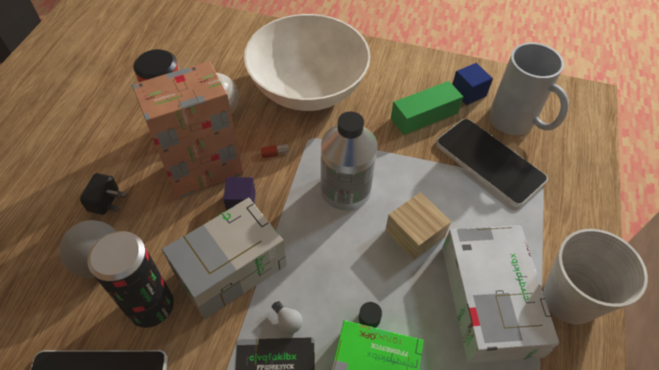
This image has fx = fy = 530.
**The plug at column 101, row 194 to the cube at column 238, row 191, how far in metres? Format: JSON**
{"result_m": 0.17}

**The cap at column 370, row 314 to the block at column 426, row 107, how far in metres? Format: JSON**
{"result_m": 0.31}

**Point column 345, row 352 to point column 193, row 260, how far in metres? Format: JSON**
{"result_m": 0.19}

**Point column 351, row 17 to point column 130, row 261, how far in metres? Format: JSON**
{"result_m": 1.65}

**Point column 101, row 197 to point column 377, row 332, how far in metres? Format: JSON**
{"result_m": 0.38}

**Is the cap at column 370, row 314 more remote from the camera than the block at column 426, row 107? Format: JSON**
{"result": false}

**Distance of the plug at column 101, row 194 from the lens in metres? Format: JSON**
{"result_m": 0.66}

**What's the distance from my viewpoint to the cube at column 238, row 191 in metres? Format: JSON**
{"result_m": 0.67}

